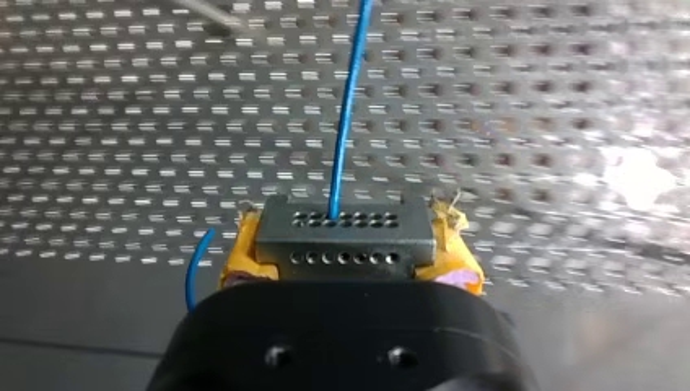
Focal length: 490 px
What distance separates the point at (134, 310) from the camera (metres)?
The camera is 0.342 m from the point at (134, 310).
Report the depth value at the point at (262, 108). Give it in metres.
It's about 0.301 m away.
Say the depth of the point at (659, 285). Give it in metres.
Its depth is about 0.273 m.
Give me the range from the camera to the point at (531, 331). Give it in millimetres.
Depth: 290 mm.
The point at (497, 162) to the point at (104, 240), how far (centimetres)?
roughly 26.4 cm
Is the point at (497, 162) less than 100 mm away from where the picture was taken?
no
